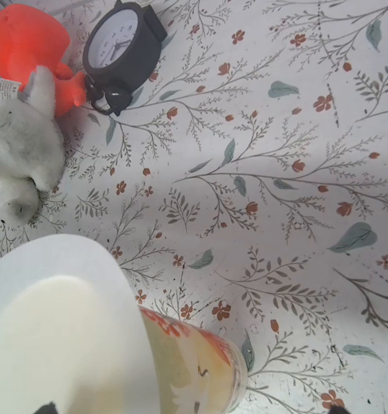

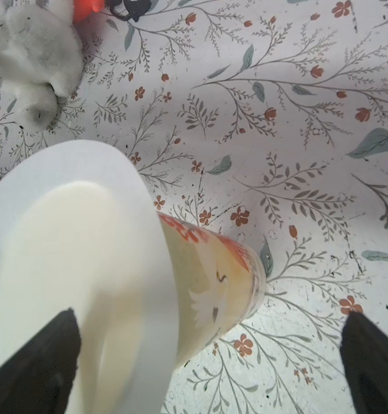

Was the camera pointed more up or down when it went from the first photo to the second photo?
down

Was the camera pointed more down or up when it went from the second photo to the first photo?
up

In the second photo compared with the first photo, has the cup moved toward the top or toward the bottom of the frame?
toward the top

